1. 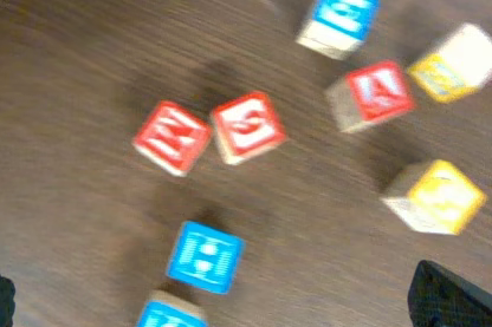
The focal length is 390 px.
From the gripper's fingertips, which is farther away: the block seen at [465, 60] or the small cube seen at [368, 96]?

block

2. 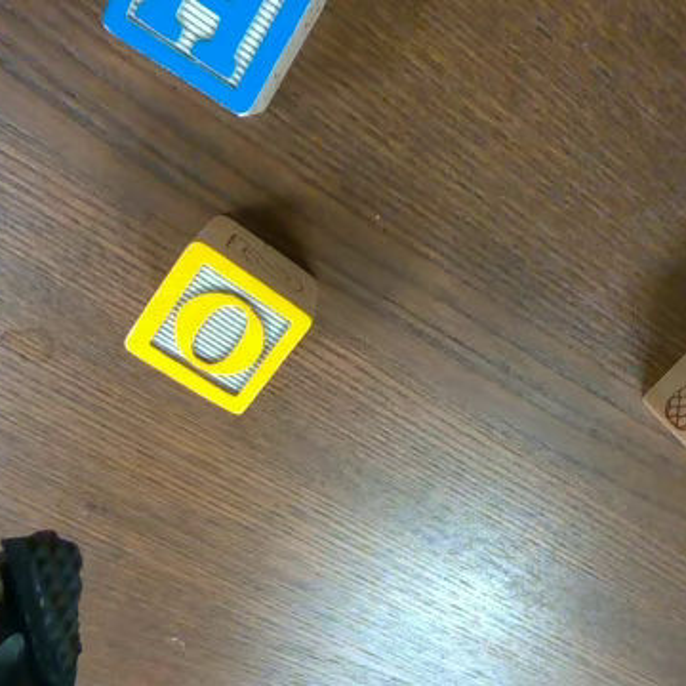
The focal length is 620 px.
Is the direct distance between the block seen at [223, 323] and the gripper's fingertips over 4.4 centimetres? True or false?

True.

